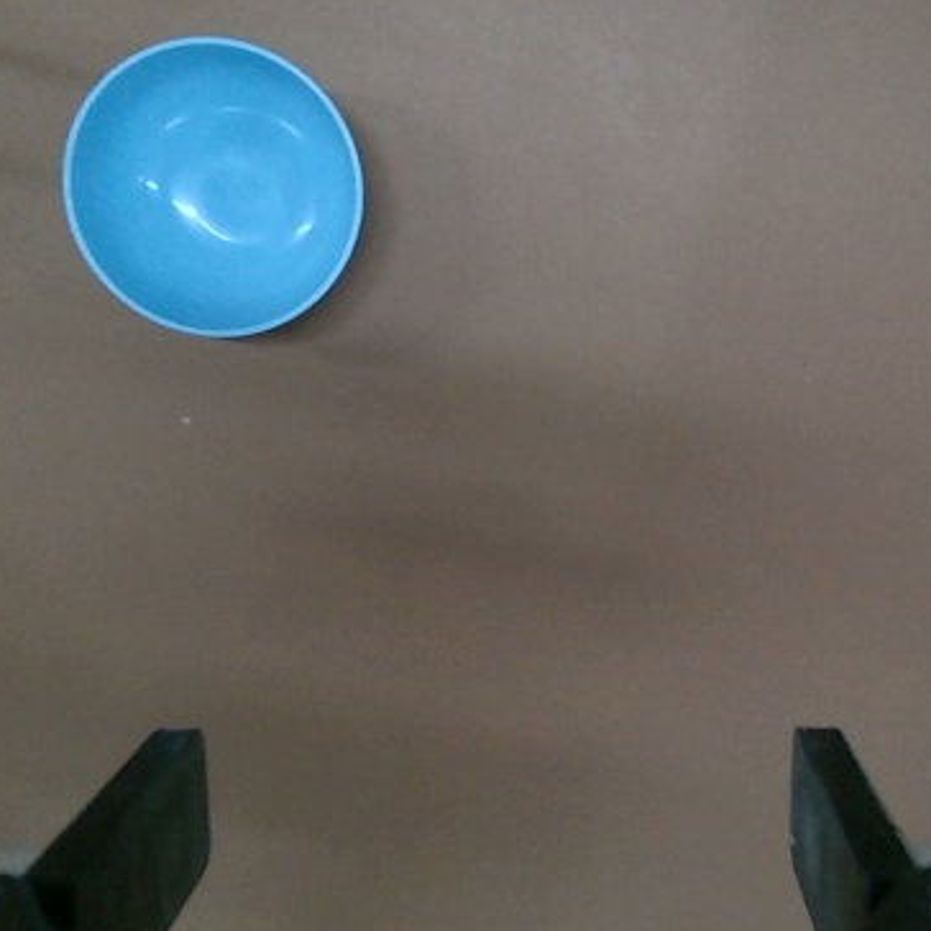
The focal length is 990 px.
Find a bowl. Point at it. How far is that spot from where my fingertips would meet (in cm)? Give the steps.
Where the fingertips would meet: at (503, 749), depth ≈ 16.4 cm
Bowl: at (213, 182), depth ≈ 48.5 cm
Ahead = object depth − fingertip depth = 48.5 − 16.4 = 32.1 cm
Right of the fingertips ≈ -16.2 cm
Down from the fingertips ≈ -15.6 cm
Distance = √(ahead² + right² + down²) = √(32.1² + (-16.2)² + (-15.6)²) = 39.2 cm
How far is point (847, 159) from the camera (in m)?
0.512
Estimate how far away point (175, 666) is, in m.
0.540
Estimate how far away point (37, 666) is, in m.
0.536
